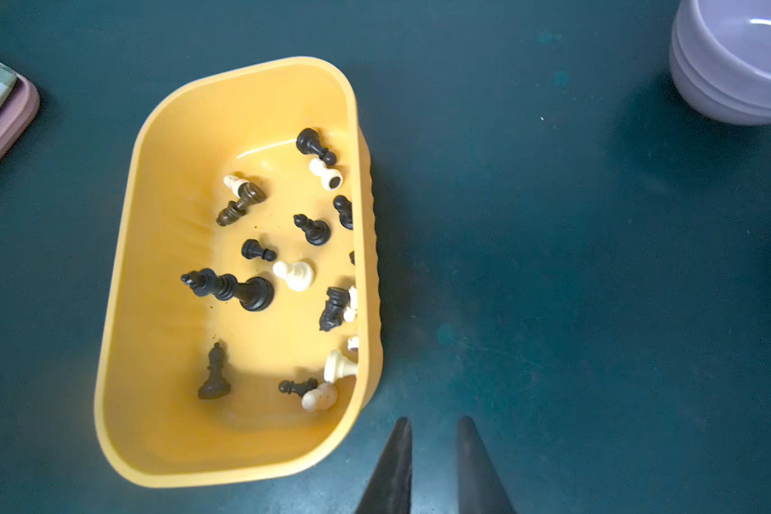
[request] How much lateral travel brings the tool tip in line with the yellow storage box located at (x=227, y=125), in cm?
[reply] Left by 16.8cm
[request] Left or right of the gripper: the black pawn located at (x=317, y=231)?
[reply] Left
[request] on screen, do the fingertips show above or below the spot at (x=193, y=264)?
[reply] Below
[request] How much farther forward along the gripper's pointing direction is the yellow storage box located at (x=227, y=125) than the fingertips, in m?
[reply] 0.217m
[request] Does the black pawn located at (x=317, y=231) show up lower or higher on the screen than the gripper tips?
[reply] Higher
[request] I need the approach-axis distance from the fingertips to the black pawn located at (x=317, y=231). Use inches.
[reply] 6.6in
